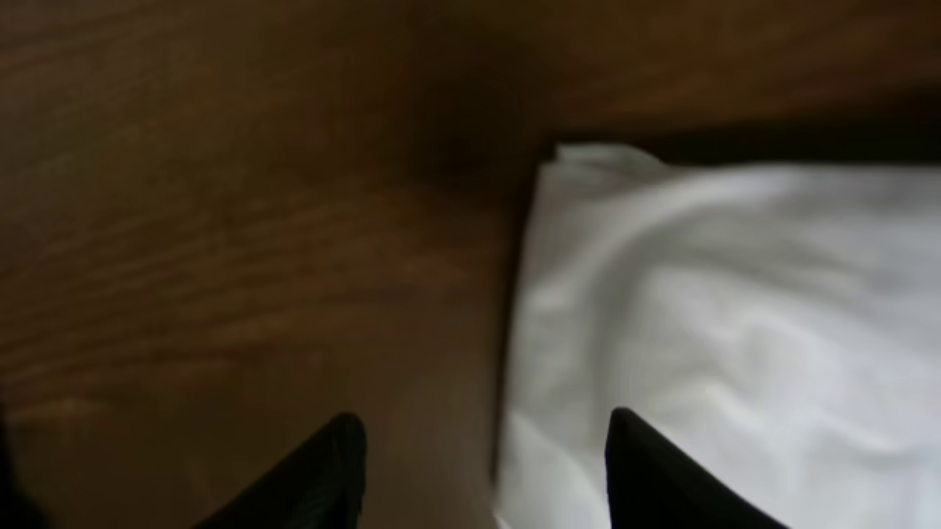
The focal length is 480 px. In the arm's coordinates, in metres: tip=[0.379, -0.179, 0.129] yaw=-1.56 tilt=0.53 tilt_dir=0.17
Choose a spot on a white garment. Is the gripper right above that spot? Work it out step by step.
White garment: at (727, 310)
Going straight down, the gripper lands at: (498, 353)
Gap right in the image: about 0.106 m
Gap up in the image: about 0.021 m
Image right, in the arm's axes = (cos(yaw), sin(yaw)) = (cos(-1.56), sin(-1.56)) = (0.011, -1.000)
Image up, in the arm's axes = (-sin(yaw), cos(yaw)) = (1.000, 0.011)
Move = gap right * image right + gap up * image up = 0.106 * (0.011, -1.000) + 0.021 * (1.000, 0.011) = (0.022, -0.106) m
Goal = tip + move = (0.379, -0.179) + (0.022, -0.106) = (0.401, -0.285) m
Distance to move = sqrt(0.022^2 + (-0.106)^2) = 0.108 m
Lined up (within 0.02 m)? 0.108 >= 0.02, so no
